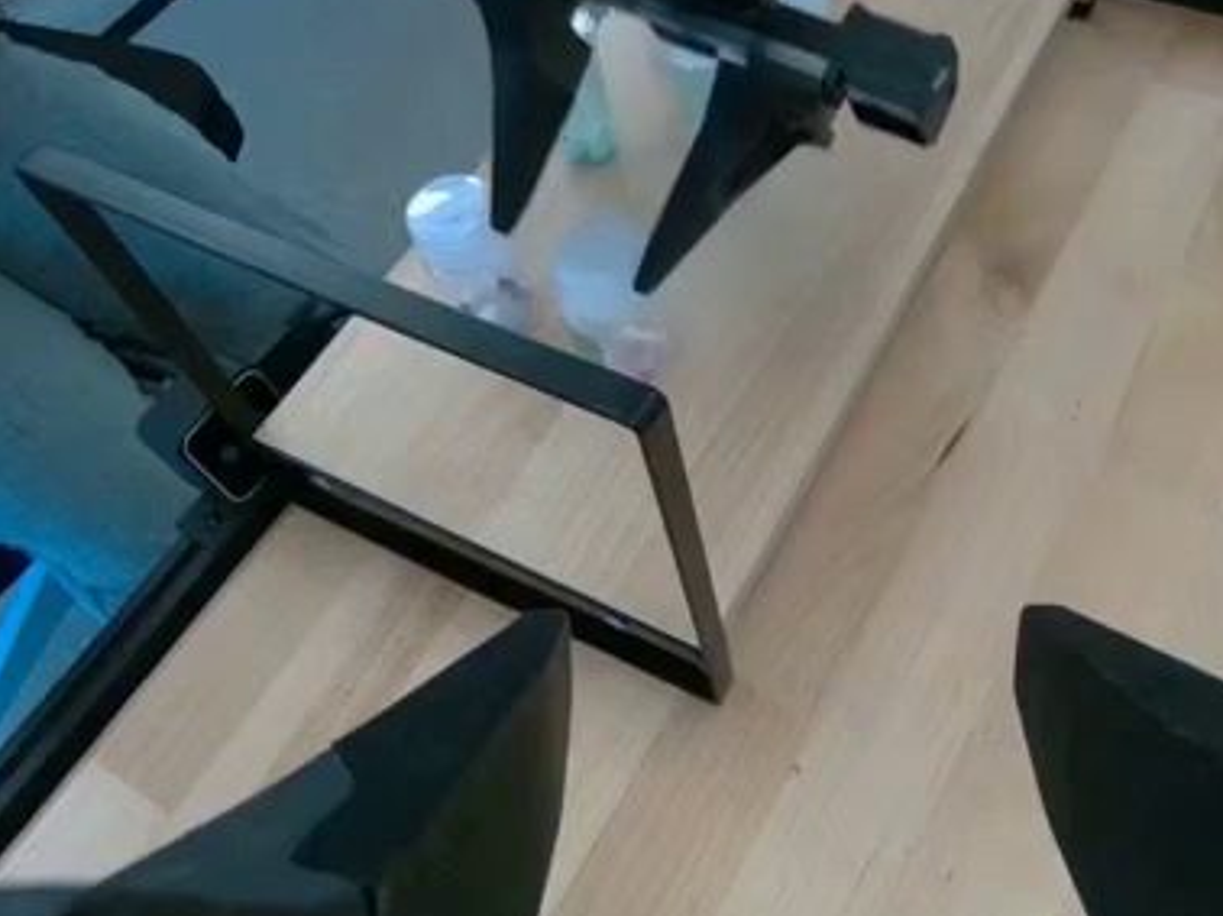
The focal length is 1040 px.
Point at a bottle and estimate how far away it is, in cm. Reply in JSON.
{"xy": [470, 260], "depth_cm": 36.6}
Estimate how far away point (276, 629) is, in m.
0.408
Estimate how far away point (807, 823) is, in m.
0.344
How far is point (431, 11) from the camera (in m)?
2.078
